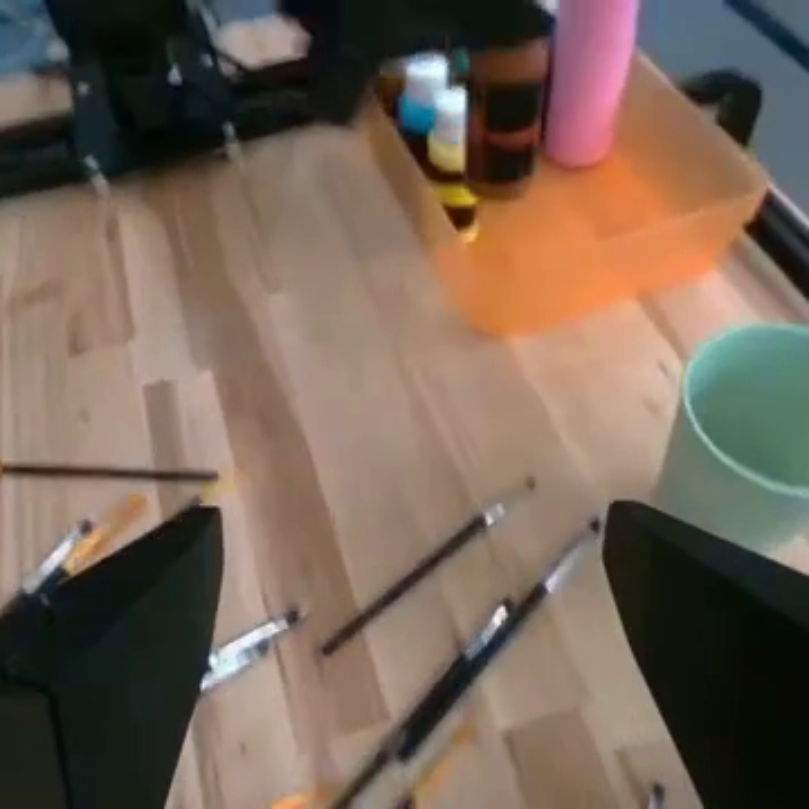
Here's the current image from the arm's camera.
For the brown bottle at (511, 68) and the green cup at (789, 423), which is closer to the gripper's fingertips? Format: JSON

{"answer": "green cup"}

Robot gripper question: is the tall pink bottle at (585, 37) more than 12 inches from the fingertips in a straight line? Format: JSON

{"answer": true}

